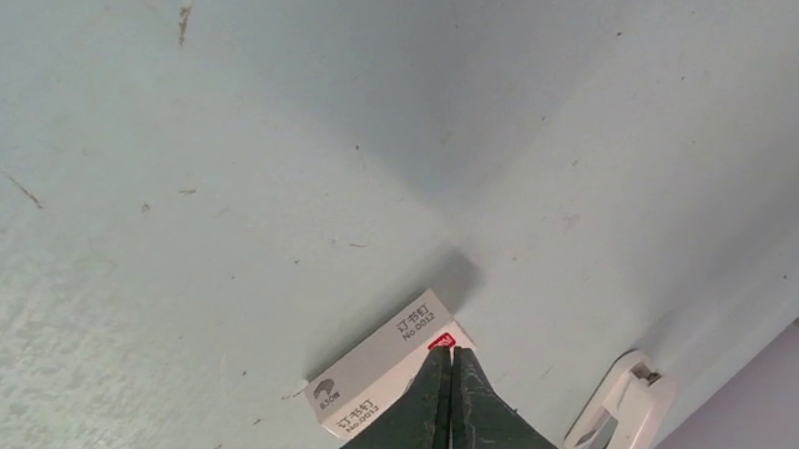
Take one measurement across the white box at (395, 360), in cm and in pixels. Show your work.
Real span ≈ 5.3 cm
Opposite edges: (317, 419), (451, 318)
Apparent span = √((451 - 317)² + (419 - 318)²) = 168 px
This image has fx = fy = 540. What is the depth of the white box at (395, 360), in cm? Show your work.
Depth = focal length · real span / apparent span = 540 · 5.3 / 168 = 17.0 cm
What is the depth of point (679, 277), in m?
0.318
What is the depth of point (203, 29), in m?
0.093
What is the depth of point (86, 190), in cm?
10.0
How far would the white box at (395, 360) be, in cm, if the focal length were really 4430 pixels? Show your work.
Depth = focal length · real span / apparent span = 4430 · 5.3 / 168 = 139.8 cm
